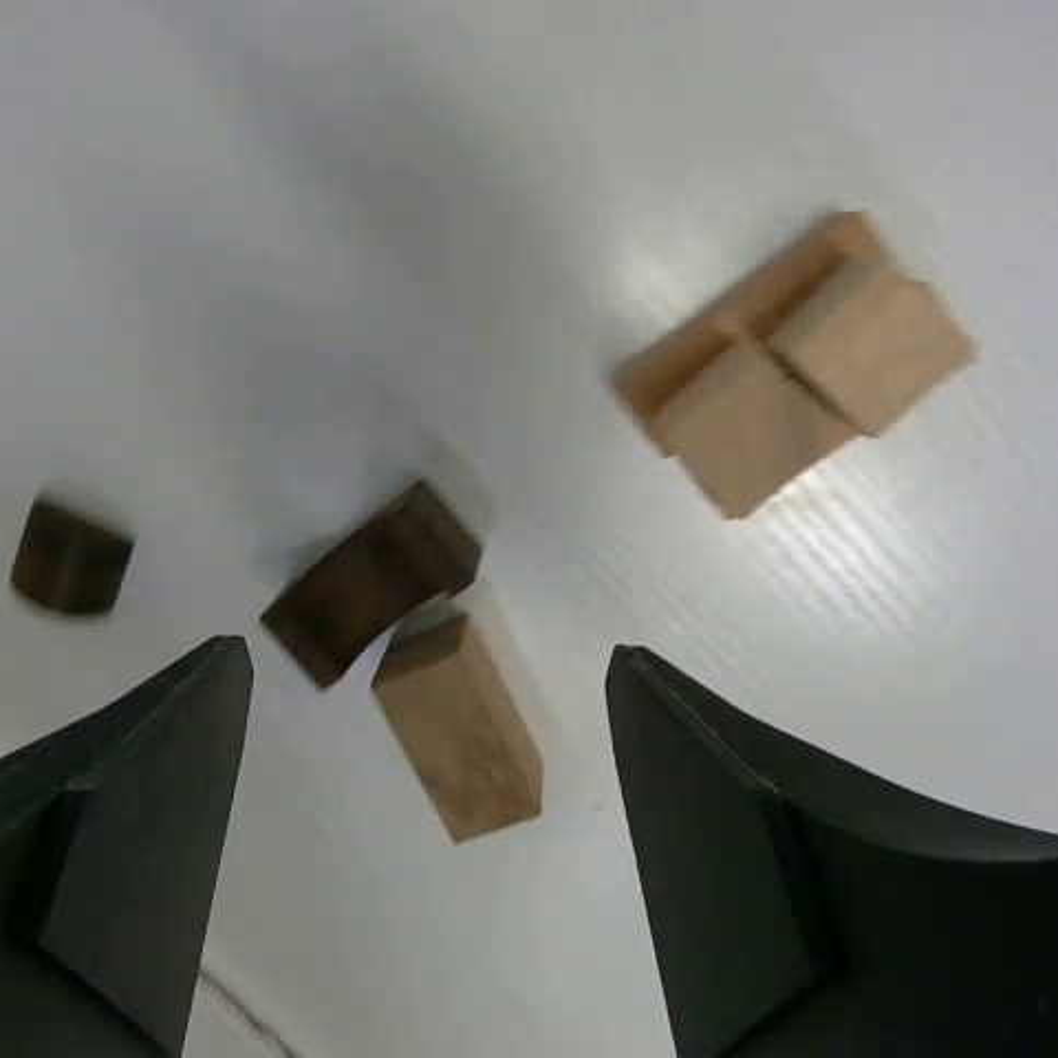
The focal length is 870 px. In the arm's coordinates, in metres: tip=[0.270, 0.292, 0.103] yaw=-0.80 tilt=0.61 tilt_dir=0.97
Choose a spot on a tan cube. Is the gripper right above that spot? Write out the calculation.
Tan cube: pixel (437, 684)
Going straight down, the gripper lands at: (477, 510)
Gap right in the image ≈ -0.009 m
Gap up in the image ≈ -0.046 m
Image right, in the arm's axes = (cos(yaw), sin(yaw)) = (cos(-0.80), sin(-0.80)) = (0.697, -0.717)
Image up, in the arm's axes = (-sin(yaw), cos(yaw)) = (0.717, 0.697)
Move = gap right · image right + gap up · image up = -0.009 · (0.697, -0.717) + (-0.046) · (0.717, 0.697) = (-0.039, -0.026) m
Target = tip + move = (0.270, 0.292) + (-0.039, -0.026) = (0.231, 0.266) m
Length of the move = √((-0.039)² + (-0.026)²) = 0.047 m
Lined up (within 0.02 m)? 0.047 ≥ 0.02, so no
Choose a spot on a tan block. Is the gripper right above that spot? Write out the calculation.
Tan block: pixel (873, 340)
Going straight down, the gripper lands at: (477, 510)
Gap right in the image ≈ 0.094 m
Gap up in the image ≈ 0.052 m
Image right, in the arm's axes = (cos(yaw), sin(yaw)) = (cos(-0.80), sin(-0.80)) = (0.697, -0.717)
Image up, in the arm's axes = (-sin(yaw), cos(yaw)) = (0.717, 0.697)
Move = gap right · image right + gap up · image up = 0.094 · (0.697, -0.717) + 0.052 · (0.717, 0.697) = (0.103, -0.031) m
Target = tip + move = (0.270, 0.292) + (0.103, -0.031) = (0.373, 0.261) m
Length of the move = √(0.103² + (-0.031)²) = 0.108 m
Lined up (within 0.02 m)? 0.108 ≥ 0.02, so no
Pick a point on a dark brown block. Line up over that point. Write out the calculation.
Dark brown block: pixel (408, 556)
Going straight down, the gripper lands at: (477, 510)
Gap right in the image ≈ -0.018 m
Gap up in the image ≈ -0.009 m
Image right, in the arm's axes = (cos(yaw), sin(yaw)) = (cos(-0.80), sin(-0.80)) = (0.697, -0.717)
Image up, in the arm's axes = (-sin(yaw), cos(yaw)) = (0.717, 0.697)
Move = gap right · image right + gap up · image up = -0.018 · (0.697, -0.717) + (-0.009) · (0.717, 0.697) = (-0.019, 0.007) m
Target = tip + move = (0.270, 0.292) + (-0.019, 0.007) = (0.251, 0.299) m
Length of the move = √((-0.019)² + 0.007²) = 0.02025 m
Lined up before moving (within 0.02 m)? 0.02025 ≥ 0.02, so no
